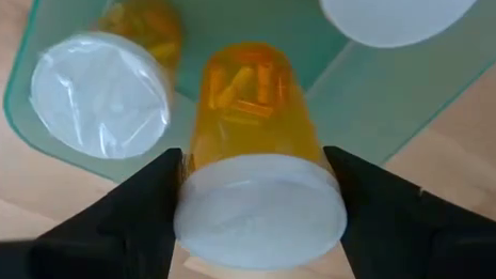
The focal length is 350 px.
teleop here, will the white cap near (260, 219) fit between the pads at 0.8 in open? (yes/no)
no
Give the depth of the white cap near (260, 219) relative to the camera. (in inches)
3.2 in
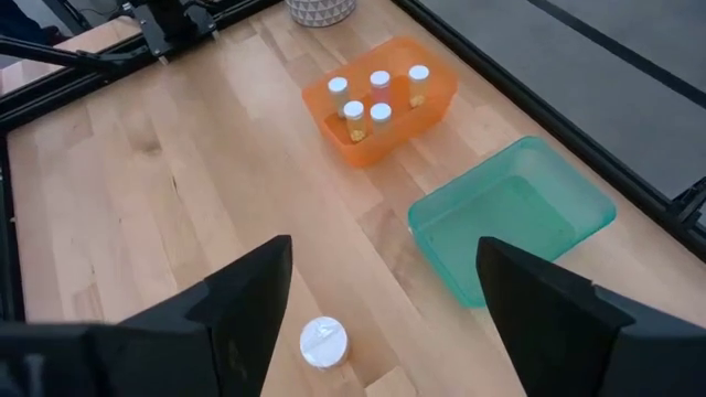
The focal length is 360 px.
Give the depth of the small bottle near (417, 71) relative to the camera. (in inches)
19.5 in
